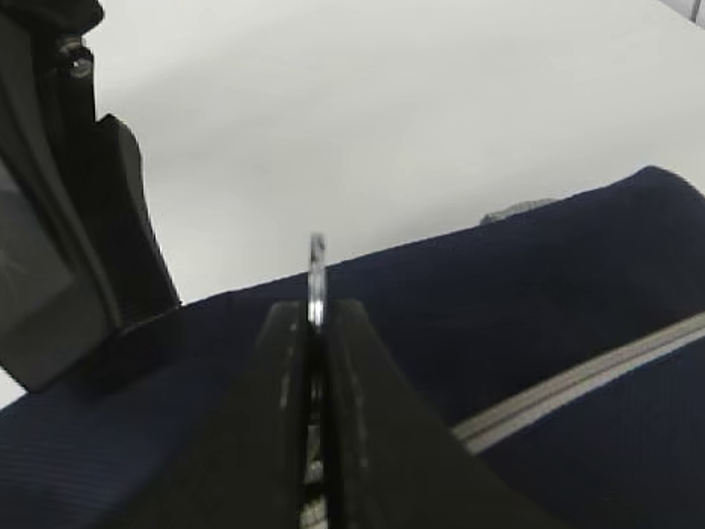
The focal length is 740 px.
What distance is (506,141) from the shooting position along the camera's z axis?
0.505 meters

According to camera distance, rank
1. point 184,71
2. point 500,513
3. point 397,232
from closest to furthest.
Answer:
point 500,513 < point 397,232 < point 184,71

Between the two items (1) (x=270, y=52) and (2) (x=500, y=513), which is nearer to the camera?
(2) (x=500, y=513)

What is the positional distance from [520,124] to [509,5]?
144 millimetres

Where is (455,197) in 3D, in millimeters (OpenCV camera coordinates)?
(67, -44, 481)

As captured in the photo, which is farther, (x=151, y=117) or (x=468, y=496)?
(x=151, y=117)

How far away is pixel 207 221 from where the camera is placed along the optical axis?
49.8cm

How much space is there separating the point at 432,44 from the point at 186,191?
0.228 metres

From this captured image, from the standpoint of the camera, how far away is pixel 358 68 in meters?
0.575

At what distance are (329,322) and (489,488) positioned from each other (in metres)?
0.041

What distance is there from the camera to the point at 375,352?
0.100 meters

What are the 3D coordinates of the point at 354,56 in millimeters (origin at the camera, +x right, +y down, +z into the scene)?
(1, -167, 585)

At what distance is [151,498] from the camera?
70 mm

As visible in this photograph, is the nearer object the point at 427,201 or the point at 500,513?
the point at 500,513

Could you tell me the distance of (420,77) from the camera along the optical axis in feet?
1.831

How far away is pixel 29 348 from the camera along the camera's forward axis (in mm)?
166

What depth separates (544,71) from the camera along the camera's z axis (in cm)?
54.2

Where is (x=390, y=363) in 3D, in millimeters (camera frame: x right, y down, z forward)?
(5, 13, 98)

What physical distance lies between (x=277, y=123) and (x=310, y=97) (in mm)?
36

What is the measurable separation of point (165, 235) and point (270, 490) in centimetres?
44.3

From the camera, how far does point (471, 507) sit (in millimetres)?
69

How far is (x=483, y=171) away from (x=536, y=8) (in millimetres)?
185

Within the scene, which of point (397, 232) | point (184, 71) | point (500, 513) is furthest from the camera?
point (184, 71)
